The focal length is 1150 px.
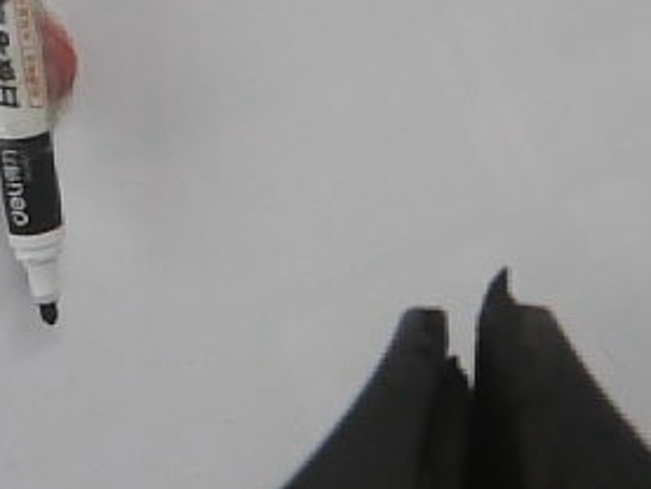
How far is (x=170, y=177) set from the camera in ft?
1.180

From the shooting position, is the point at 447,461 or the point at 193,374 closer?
the point at 447,461

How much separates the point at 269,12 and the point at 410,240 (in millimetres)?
93

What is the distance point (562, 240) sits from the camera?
40.6cm

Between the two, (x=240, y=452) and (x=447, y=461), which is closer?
(x=447, y=461)

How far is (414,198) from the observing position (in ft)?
1.256

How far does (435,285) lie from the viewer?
1.309 ft

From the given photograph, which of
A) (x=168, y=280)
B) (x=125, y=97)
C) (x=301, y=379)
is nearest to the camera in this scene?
(x=125, y=97)

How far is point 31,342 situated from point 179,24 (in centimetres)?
10.7

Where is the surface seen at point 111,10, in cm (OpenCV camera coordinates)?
(-6.0, -6.7, 33.5)

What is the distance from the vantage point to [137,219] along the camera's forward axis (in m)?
0.363

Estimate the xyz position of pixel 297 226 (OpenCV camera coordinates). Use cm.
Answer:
(-0.9, -0.6, 37.6)

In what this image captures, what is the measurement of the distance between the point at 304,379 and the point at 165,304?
2.21 inches

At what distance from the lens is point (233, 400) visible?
39.7 cm

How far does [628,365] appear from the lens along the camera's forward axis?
43.8 centimetres

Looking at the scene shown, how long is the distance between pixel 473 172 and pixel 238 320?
0.091 m

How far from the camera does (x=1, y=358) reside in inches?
14.60

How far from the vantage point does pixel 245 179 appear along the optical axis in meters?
0.366

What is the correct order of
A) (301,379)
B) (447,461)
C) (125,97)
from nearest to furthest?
(447,461)
(125,97)
(301,379)

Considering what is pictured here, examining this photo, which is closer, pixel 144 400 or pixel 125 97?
pixel 125 97

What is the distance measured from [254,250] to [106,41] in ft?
0.267

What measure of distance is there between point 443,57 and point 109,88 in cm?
10.3

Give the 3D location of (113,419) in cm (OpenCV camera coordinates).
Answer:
(-6.6, 5.5, 38.8)
